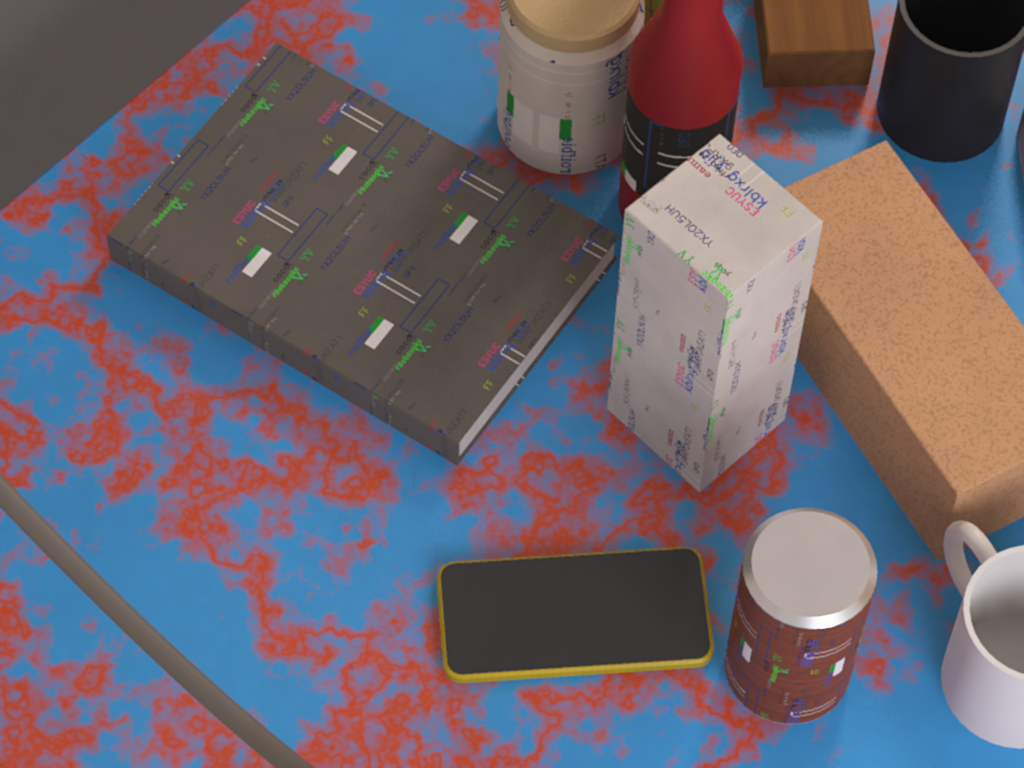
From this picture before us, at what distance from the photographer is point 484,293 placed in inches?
66.34

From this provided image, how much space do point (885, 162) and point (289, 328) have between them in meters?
0.338

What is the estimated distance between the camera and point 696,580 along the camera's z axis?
1.616m

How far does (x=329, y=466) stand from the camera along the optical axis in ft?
5.434

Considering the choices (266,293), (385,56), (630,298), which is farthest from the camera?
(385,56)

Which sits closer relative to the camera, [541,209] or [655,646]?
[655,646]

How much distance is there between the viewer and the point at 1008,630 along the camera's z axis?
5.281ft

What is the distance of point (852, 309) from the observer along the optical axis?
1.624 m

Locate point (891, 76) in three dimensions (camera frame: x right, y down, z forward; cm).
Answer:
(21.5, -17.4, 173.5)

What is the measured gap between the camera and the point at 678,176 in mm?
1516

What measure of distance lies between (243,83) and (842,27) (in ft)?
1.136

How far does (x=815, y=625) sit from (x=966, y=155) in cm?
39.1

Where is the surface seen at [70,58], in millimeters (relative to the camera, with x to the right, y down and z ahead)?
(-277, -204, 1920)

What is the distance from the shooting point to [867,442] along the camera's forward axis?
5.422 ft

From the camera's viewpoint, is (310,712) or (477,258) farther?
(477,258)

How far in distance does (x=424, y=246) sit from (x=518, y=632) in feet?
0.771

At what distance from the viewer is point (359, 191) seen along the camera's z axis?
1.717m
